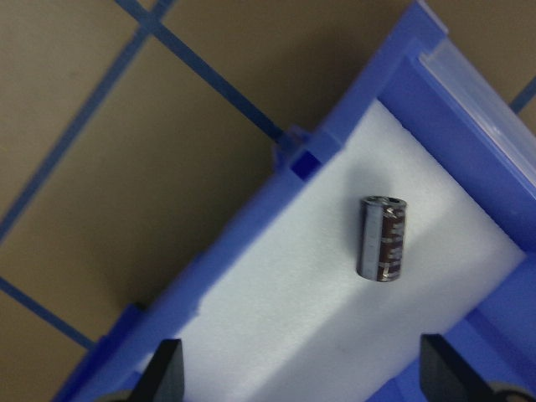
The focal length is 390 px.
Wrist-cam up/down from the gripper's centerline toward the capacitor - Up.
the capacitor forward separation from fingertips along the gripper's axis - 11.7 cm.
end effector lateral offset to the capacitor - 6.8 cm right.
